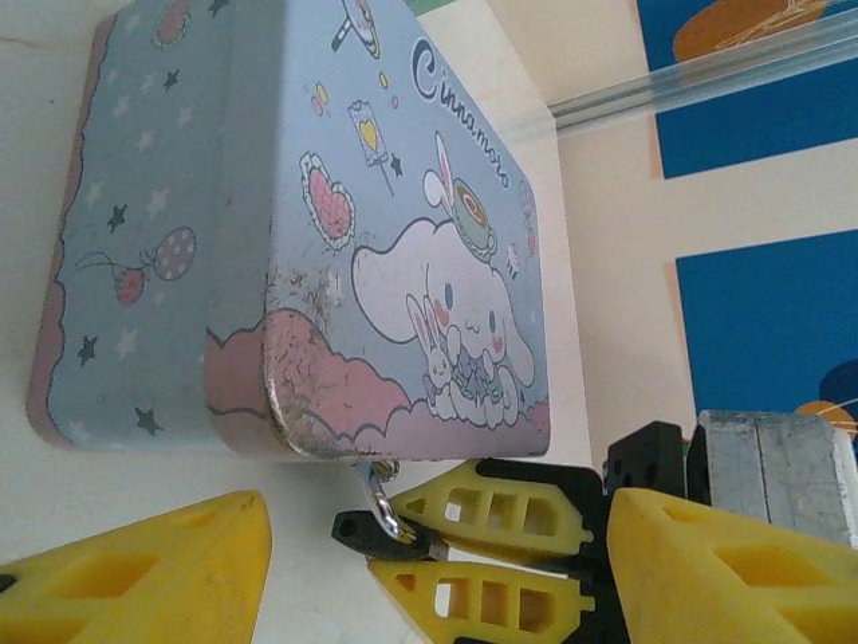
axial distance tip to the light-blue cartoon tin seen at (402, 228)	6.0 cm
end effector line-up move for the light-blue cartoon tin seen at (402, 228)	0.9 cm left, 3.5 cm up
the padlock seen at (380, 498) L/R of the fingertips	left
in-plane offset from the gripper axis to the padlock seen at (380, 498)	1.5 cm left, 3.4 cm down
